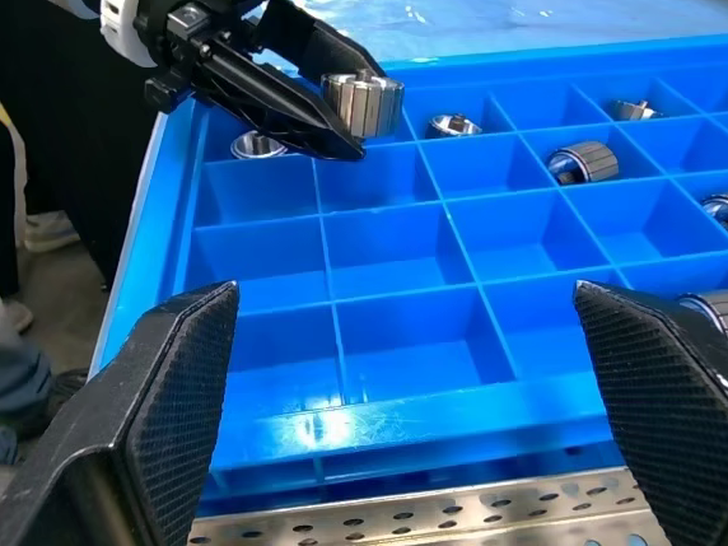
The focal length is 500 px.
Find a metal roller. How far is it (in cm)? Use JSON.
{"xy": [367, 101], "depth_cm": 19.5}
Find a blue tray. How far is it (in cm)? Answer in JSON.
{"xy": [409, 355], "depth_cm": 19.9}
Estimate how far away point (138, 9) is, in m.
0.192
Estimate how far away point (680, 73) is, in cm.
30.4
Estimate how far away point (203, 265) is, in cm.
21.3
